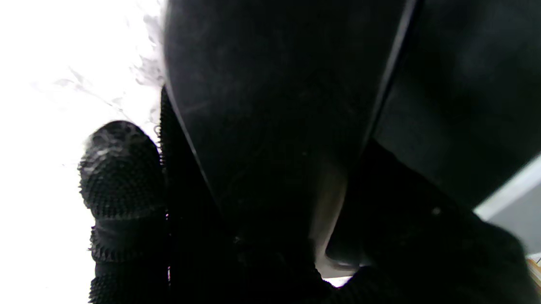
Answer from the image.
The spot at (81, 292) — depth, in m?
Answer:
0.282 m.
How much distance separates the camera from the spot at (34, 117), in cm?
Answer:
10.4 cm.
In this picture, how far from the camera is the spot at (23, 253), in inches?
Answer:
7.6 in.
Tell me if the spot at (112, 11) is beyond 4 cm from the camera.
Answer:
Yes.
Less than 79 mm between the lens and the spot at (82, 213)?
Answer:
No.
